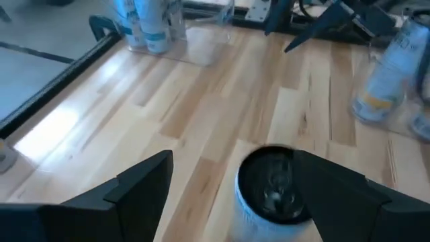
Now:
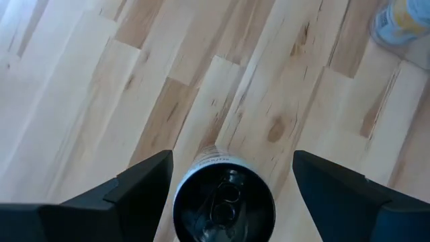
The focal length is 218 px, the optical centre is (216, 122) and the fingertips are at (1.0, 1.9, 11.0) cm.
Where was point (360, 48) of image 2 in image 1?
[350, 126]
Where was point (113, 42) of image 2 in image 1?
[157, 135]
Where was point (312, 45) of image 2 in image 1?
[313, 128]
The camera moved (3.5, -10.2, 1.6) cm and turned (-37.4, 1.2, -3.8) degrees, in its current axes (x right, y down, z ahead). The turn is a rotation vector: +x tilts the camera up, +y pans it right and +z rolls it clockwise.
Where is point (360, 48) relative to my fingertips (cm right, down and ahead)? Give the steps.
Same point in image 1: (350, 126)
Lens distortion: small
Corrected for the turn = (350, 126) rotated by (37.4, -1.2, 3.8) degrees = (377, -25)
Shift in y = -25 - 48 = -73 px
Pixels from centre = -25 - 122 = -147 px
Depth = (focal length * move down - pixels from centre * move ahead) / shift = (218 * (-10.2) - (-147) * 1.6) / (-73) = (-2223.6 - (-235.2)) / (-73) = -1988.4 / (-73) = 27.2 cm
Right of the camera: about 18.2 cm
Down from the camera: about -9.4 cm
Offset = (right, down, depth) - fingertips = (18.2, -9.4, 27.2) - (1.0, 1.9, 11.0) = (17.2, -11.3, 16.2) cm
Between the fingers? no
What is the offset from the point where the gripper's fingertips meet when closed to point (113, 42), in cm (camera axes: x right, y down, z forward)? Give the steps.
Same point in image 1: (157, 135)
Lens distortion: small
Corrected for the turn = (157, 135) rotated by (37.4, -1.2, 3.8) degrees = (143, -31)
Shift in y = -31 - 42 = -73 px
Pixels from centre = -31 - 122 = -153 px
Depth = (focal length * move down - pixels from centre * move ahead) / shift = (218 * (-10.2) - (-153) * 1.6) / (-73) = (-2223.6 - (-244.8)) / (-73) = -1978.8 / (-73) = 27.1 cm
Right of the camera: about -13.0 cm
Down from the camera: about -10.1 cm
Offset = (right, down, depth) - fingertips = (-13.0, -10.1, 27.1) - (1.0, 1.9, 11.0) = (-14.0, -12.0, 16.1) cm
Between the fingers? no
